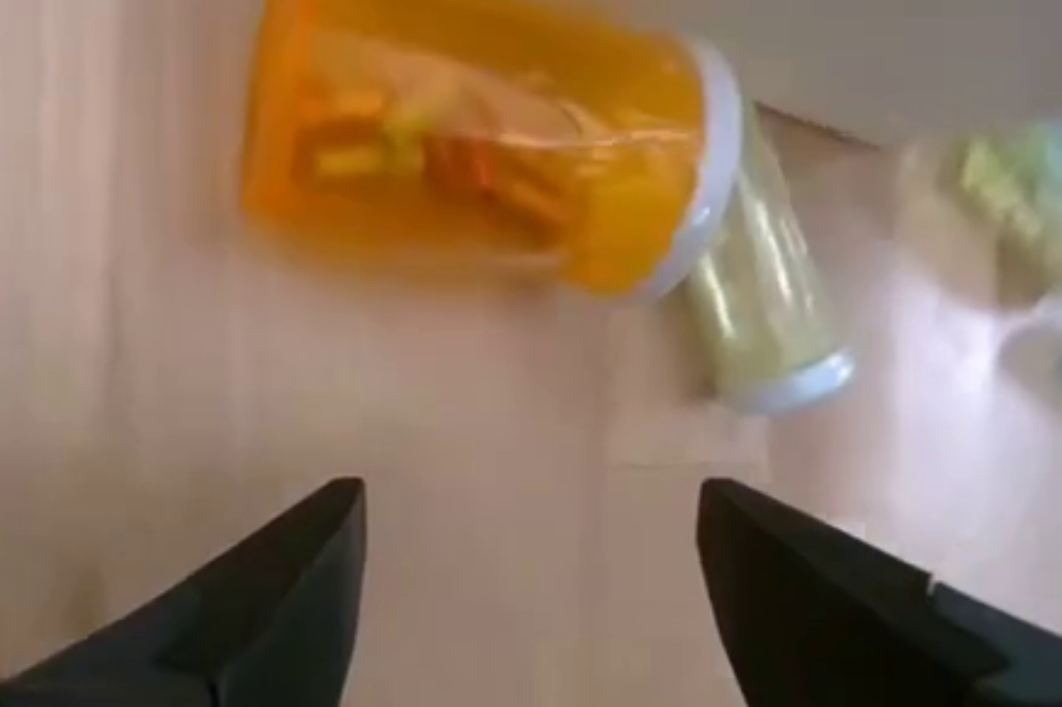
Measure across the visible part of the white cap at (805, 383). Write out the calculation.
Physical span ≈ 2.5 cm
Opposite edges: (735, 407), (854, 367)
Span in the image = sqrt((854 - 735)^2 + (407 - 367)^2) = 126 px
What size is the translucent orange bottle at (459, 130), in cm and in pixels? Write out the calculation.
Physical span ≈ 7.7 cm
Opposite edges: (254, 84), (728, 192)
Span in the image = sqrt((728 - 254)^2 + (192 - 84)^2) = 486 px
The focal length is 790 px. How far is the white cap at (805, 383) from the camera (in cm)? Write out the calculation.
Distance from the camera = focal length * physical span / span in the image = 790 * 2.5 / 126 = 15.7 cm
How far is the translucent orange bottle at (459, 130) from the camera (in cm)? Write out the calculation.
Distance from the camera = focal length * physical span / span in the image = 790 * 7.7 / 486 = 12.5 cm
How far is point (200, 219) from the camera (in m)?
0.123
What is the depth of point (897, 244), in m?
0.209
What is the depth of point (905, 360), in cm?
21.0
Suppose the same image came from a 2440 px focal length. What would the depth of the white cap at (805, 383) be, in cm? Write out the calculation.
Distance from the camera = focal length * physical span / span in the image = 2440 * 2.5 / 126 = 48.4 cm
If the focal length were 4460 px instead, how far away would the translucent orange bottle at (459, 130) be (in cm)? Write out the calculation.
Distance from the camera = focal length * physical span / span in the image = 4460 * 7.7 / 486 = 70.7 cm
